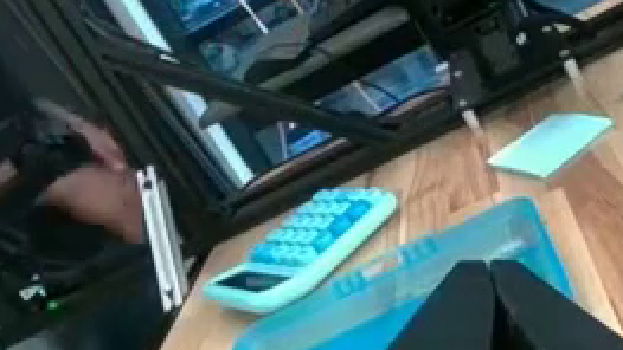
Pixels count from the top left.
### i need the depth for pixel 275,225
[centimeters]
Around 77.8 centimeters.

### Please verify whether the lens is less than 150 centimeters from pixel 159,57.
Yes.

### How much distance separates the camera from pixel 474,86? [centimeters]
Roughly 73.1 centimeters from the viewpoint.

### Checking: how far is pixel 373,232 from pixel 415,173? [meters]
Somewhere around 0.093 meters.

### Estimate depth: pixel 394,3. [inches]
I'd estimate 45.0 inches.

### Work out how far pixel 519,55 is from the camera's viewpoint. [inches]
Depth: 28.1 inches.

